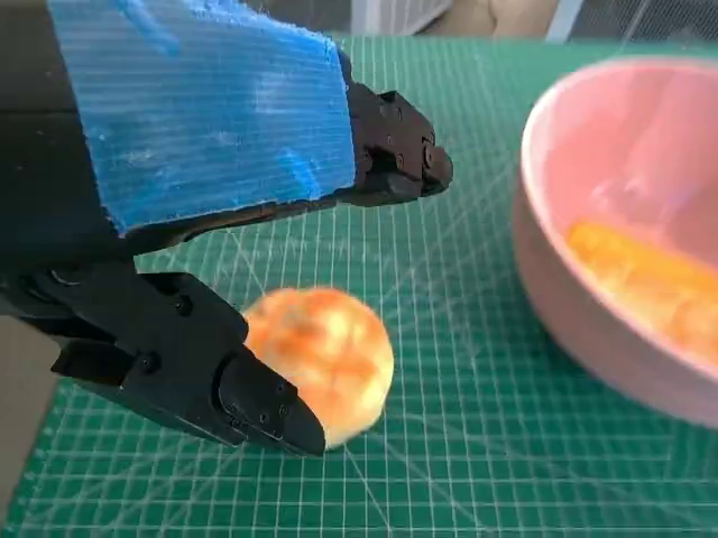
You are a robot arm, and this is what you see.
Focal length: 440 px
Query: From where the camera stands, is pixel (415,345) or pixel (542,274) closer? Use a full sentence.
Result: Of pixel (415,345) and pixel (542,274), the lower depth value goes to pixel (542,274).
Query: does pixel (227,476) sit further than 10 inches away from the lens
Write 1 for yes and 0 for no.
Result: 0
Query: For this image, is pixel (255,467) less than 5 inches away from the camera? Write 1 for yes and 0 for no.
Result: 0
